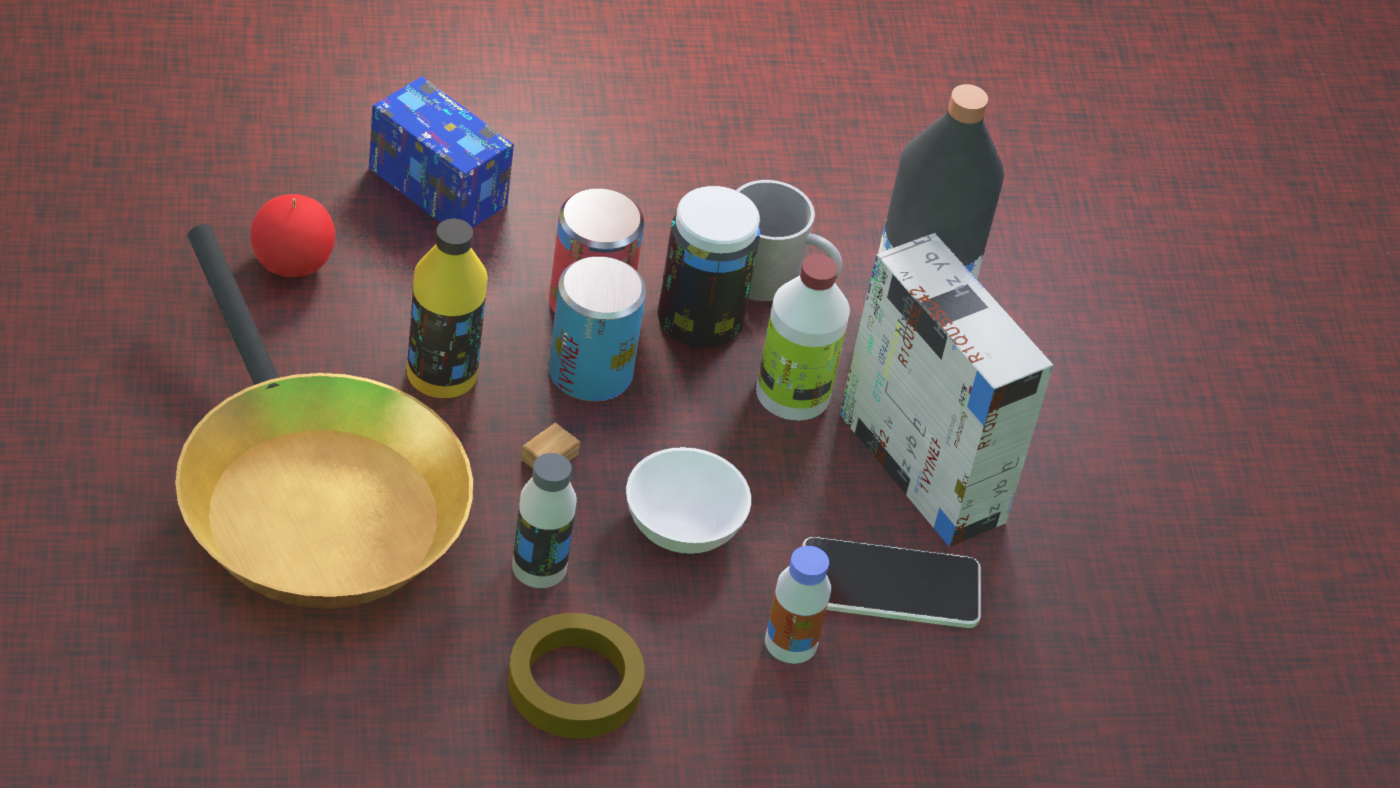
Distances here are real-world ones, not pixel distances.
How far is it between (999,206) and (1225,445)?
336mm

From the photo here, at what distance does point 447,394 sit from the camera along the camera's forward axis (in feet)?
8.642

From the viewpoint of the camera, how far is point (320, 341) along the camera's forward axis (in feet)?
8.741

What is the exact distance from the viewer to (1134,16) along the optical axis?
310.5 cm

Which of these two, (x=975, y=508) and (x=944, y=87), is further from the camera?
(x=944, y=87)

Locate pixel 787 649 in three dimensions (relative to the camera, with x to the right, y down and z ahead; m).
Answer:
(0.070, 0.205, 2.475)

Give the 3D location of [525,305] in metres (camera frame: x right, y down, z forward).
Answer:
(-0.154, -0.078, 2.724)

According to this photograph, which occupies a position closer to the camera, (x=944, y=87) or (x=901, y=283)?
(x=901, y=283)

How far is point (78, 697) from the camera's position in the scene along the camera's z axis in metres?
2.378

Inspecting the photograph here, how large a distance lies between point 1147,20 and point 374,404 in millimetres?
972

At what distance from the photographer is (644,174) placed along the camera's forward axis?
112.53 inches

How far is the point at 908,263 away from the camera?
2.533 meters

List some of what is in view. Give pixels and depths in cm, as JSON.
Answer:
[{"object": "block", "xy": [550, 443], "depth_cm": 259.0}, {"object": "jar", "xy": [709, 267], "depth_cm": 263.5}]

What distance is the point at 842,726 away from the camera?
2450 millimetres

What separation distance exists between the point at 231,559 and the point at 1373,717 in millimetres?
940

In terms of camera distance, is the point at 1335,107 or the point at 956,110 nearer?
the point at 956,110

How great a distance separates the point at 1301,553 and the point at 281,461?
2.856ft

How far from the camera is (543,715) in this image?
7.867ft
